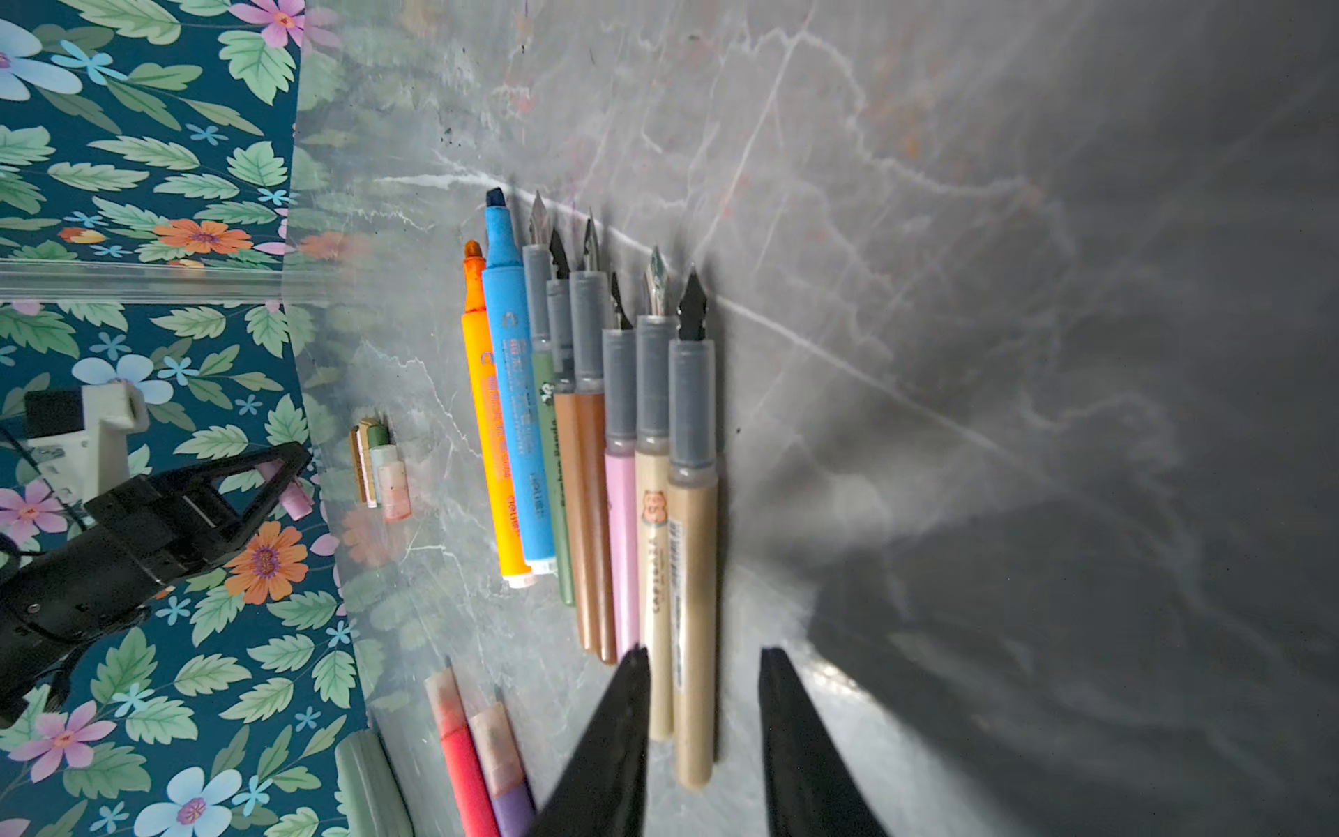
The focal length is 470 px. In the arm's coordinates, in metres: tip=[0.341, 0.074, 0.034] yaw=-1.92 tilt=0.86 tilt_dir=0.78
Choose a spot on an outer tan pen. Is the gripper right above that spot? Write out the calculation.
Outer tan pen: pixel (692, 543)
Spot straight below the gripper: (763, 625)
Error right in the image ≈ -0.013 m
Error up in the image ≈ 0.018 m
Image right, in the arm's axes = (cos(yaw), sin(yaw)) = (cos(-1.92), sin(-1.92)) = (-0.342, -0.940)
Image up, in the arm's axes = (-sin(yaw), cos(yaw)) = (0.940, -0.342)
Move = error right · image right + error up · image up = -0.013 · (-0.342, -0.940) + 0.018 · (0.940, -0.342) = (0.021, 0.006) m
New position = tip + move = (0.341, 0.074) + (0.021, 0.006) = (0.362, 0.080) m
Distance to move = √(0.021² + 0.006²) = 0.022 m
Lined up (within 0.02 m)? 0.022 ≥ 0.02, so no
